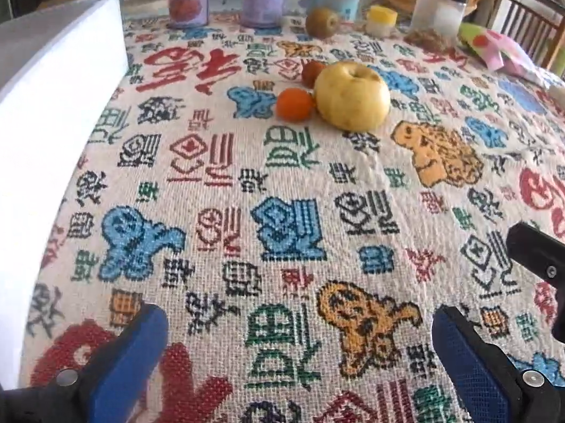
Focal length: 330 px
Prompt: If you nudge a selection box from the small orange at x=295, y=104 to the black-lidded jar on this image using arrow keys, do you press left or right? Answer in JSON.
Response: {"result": "right"}

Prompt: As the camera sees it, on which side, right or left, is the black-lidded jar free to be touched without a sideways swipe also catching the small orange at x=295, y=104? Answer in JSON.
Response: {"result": "right"}

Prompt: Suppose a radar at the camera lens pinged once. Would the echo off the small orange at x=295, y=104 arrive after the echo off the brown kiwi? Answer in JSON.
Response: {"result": "no"}

